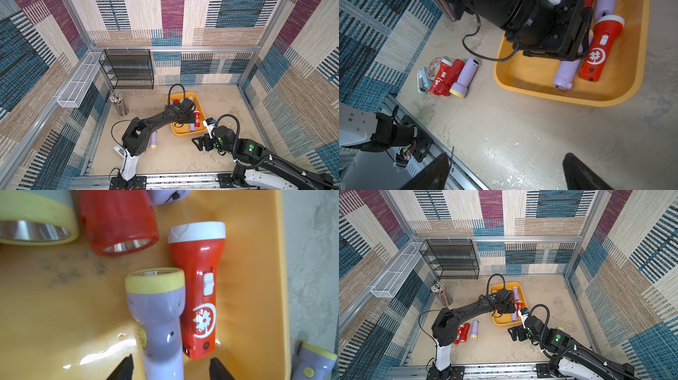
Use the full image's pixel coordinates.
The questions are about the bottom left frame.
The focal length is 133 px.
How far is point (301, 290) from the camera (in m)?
0.226
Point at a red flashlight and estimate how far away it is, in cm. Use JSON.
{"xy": [200, 303], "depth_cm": 11.4}
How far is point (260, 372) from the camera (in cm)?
12.9
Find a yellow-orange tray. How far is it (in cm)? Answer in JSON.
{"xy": [255, 278], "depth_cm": 10.8}
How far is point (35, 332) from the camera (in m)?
0.096
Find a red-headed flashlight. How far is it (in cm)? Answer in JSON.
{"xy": [116, 216], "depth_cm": 7.3}
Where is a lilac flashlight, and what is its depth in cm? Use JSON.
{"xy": [158, 330], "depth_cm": 9.7}
